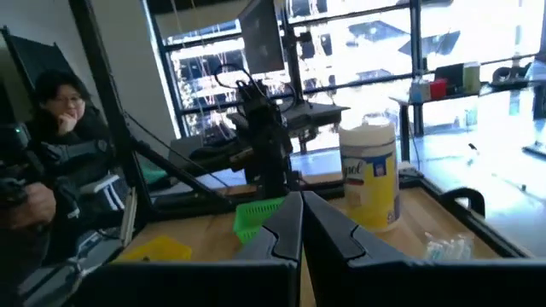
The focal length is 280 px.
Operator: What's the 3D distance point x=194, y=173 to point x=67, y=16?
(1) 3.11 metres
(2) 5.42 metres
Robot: 1
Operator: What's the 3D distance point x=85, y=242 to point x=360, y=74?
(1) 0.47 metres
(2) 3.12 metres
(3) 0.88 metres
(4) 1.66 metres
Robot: 2
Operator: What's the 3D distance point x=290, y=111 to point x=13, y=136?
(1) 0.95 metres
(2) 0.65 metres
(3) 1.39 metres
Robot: 1
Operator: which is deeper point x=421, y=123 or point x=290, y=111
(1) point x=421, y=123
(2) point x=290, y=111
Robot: 1
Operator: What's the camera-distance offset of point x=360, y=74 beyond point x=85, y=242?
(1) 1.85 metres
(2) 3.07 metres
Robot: 1
